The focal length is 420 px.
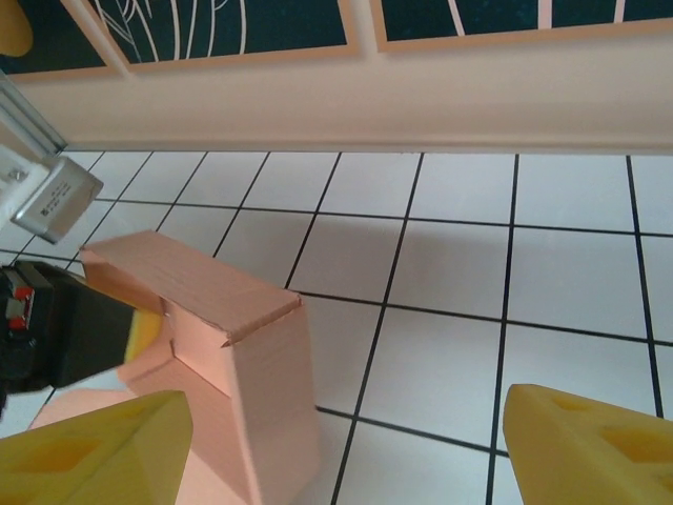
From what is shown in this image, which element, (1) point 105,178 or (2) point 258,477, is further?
(1) point 105,178

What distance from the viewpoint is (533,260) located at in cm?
36.0

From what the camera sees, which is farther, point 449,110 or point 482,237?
point 449,110

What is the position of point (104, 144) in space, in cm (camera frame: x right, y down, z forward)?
(-37.6, -18.2, 66.8)

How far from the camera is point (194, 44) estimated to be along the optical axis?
48.9 cm

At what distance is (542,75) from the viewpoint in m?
0.40

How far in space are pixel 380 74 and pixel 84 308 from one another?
1.195 feet

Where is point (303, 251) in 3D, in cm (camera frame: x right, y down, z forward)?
(-3.4, -0.5, 43.0)

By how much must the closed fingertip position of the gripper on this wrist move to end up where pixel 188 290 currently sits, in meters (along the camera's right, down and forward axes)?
(-0.069, -0.019, 0.095)

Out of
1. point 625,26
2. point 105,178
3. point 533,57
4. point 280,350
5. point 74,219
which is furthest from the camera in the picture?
point 105,178

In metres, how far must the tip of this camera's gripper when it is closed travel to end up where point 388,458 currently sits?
0.23

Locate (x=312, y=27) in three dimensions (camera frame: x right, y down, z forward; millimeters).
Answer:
(-24, -238, 429)

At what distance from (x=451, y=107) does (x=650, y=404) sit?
0.33m

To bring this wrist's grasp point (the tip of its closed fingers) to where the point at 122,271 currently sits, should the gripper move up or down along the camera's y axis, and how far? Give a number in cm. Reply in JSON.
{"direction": "up", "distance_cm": 2.6}

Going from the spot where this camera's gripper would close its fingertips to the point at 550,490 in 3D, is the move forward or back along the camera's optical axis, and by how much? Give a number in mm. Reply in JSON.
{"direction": "back", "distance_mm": 19}

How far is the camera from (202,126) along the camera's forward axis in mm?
595

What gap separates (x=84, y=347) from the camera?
0.23 metres

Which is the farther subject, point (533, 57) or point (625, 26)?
point (533, 57)

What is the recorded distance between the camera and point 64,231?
0.22m

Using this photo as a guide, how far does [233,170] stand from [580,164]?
39.7cm

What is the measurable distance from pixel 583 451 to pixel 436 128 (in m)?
0.46

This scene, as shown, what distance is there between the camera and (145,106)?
0.60 meters

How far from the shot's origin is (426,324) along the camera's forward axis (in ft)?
1.15

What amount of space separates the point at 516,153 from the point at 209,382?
0.37 metres

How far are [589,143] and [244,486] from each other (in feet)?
1.44

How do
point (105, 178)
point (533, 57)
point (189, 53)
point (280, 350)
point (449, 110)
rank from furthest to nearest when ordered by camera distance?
point (105, 178) > point (189, 53) > point (449, 110) > point (533, 57) > point (280, 350)

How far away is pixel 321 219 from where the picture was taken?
0.45m
